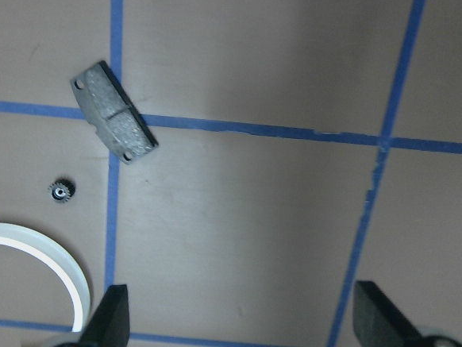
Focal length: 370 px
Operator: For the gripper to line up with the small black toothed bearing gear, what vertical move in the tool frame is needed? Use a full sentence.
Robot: To line the gripper up with the small black toothed bearing gear in its own frame, it must move 7 millimeters up.
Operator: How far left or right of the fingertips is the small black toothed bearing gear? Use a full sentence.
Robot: The left/right displacement of the small black toothed bearing gear relative to the tool tip is 151 millimeters to the left.
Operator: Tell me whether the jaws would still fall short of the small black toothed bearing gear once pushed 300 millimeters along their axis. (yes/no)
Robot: No.
